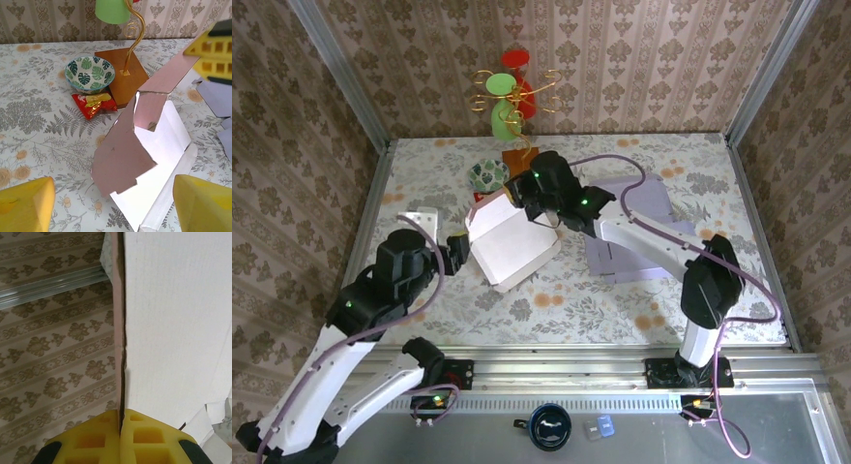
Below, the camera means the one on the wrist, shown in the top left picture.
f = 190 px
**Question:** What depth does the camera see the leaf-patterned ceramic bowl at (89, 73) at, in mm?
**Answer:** 516 mm

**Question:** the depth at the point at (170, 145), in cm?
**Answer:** 39.3 cm

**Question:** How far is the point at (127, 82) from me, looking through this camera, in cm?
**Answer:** 50.7 cm

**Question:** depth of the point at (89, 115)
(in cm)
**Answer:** 42.7 cm

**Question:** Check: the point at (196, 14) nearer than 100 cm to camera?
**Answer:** yes

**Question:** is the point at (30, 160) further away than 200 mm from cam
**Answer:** yes

